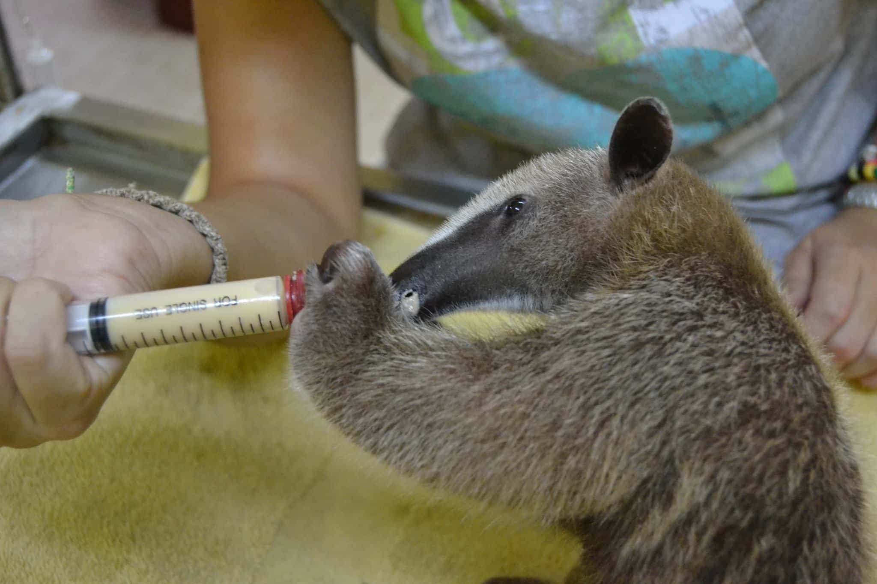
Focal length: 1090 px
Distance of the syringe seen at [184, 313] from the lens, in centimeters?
40.2 centimeters
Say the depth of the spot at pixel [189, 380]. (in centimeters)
54.5 centimeters
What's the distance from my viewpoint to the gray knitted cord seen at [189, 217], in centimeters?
46.7 centimeters
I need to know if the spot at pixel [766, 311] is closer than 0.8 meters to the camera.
yes
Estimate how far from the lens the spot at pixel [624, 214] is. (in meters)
0.442 meters
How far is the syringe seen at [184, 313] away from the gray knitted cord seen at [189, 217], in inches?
3.0 inches
